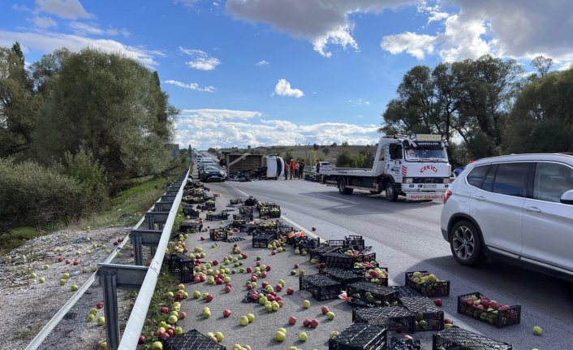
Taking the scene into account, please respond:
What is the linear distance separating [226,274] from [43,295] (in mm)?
2910

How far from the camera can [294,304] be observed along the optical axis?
5309 millimetres

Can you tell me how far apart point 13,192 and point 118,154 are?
1360cm

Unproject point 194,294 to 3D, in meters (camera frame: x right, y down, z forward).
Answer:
(-1.34, 1.73, 5.64)

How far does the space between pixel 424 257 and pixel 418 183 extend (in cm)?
953

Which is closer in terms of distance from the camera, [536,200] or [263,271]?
[536,200]

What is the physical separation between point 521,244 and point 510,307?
147 centimetres

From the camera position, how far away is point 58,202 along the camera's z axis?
57.1 feet

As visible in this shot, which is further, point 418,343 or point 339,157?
point 339,157

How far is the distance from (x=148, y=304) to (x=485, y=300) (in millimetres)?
3990

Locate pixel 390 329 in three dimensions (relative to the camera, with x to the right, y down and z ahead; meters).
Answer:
(1.16, 1.71, 4.30)

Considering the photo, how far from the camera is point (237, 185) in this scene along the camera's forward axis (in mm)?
29938

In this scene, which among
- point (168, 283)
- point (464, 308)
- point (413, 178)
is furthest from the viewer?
point (413, 178)

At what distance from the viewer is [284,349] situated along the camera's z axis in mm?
4039

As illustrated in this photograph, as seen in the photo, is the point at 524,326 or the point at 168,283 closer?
the point at 524,326

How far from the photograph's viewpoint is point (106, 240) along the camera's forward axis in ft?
32.8

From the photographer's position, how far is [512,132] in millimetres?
35750

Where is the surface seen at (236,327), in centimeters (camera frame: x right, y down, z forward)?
(-59, 181, 462)

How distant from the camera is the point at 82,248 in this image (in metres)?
9.34

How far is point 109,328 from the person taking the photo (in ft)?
12.3

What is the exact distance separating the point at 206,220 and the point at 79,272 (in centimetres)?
546

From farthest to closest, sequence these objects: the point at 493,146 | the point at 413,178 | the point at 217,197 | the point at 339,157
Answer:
the point at 339,157 → the point at 493,146 → the point at 217,197 → the point at 413,178

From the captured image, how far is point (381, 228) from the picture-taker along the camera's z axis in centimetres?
1094
